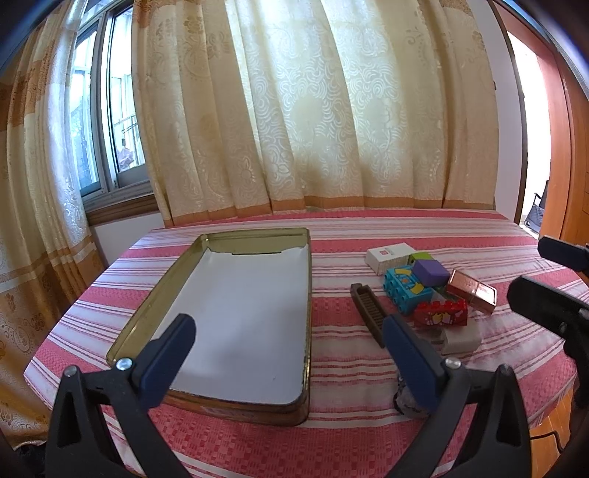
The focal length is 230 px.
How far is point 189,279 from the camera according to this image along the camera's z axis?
33.7cm

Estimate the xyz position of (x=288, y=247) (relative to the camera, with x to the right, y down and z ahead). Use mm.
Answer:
(0, -7, 381)

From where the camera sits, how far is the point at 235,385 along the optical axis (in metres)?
0.18

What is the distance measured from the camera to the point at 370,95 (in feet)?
1.38

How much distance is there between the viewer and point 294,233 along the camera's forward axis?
36.4 cm

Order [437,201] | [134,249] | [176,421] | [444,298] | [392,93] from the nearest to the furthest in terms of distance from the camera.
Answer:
[176,421] → [444,298] → [392,93] → [134,249] → [437,201]

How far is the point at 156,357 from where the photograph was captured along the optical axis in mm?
68

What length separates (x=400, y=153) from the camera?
18.89 inches

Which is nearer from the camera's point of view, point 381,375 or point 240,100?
point 381,375

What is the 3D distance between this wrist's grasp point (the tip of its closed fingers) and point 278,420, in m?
0.09

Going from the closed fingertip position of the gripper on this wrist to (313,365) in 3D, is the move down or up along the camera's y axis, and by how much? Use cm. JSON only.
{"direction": "down", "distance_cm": 7.8}

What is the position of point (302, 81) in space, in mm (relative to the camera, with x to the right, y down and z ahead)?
(34, -413, 428)

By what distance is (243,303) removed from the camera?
28.5cm

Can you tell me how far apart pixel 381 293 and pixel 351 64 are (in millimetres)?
536

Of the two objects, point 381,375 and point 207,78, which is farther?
point 207,78

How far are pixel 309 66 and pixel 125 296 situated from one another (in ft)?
2.04

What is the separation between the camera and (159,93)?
40.1 centimetres

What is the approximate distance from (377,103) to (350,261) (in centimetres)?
39.7

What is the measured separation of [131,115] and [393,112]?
2.990 ft

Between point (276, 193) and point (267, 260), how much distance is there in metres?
0.25

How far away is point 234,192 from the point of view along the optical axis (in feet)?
1.84

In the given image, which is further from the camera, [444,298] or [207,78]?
[207,78]

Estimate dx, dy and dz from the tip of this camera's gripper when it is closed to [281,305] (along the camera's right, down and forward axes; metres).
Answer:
(-0.008, 0.033, 0.148)

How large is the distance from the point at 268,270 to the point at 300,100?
421 mm

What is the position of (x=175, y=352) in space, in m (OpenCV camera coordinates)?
(-0.049, 0.044, 0.082)

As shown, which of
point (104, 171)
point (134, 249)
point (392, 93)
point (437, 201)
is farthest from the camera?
point (104, 171)

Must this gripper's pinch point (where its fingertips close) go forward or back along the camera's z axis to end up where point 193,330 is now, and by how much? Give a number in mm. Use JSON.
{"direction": "back", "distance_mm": 30}
